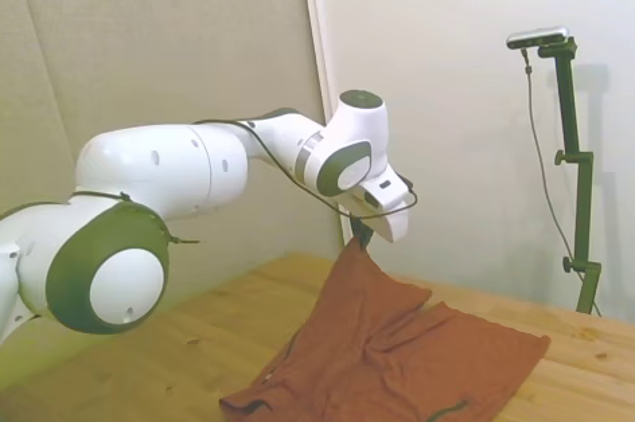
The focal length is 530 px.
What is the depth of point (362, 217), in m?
0.965
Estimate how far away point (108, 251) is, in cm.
45.3
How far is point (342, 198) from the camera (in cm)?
99.0
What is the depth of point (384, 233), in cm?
93.4
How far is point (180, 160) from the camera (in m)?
0.554
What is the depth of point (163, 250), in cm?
49.8
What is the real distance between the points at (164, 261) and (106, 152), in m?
0.124
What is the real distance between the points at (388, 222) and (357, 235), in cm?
15.0
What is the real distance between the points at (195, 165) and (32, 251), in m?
0.169
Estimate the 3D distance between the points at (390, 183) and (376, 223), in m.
0.085
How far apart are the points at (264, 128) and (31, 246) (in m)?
0.388
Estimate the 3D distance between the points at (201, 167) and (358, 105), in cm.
30.4
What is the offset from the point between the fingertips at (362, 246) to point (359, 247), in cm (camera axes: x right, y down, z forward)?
-0.5, 0.1, -1.4
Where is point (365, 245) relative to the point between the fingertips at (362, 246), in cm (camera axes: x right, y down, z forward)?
0.6, -0.4, -1.4
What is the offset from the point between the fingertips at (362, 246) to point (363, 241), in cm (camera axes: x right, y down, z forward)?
0.3, -1.4, -3.3
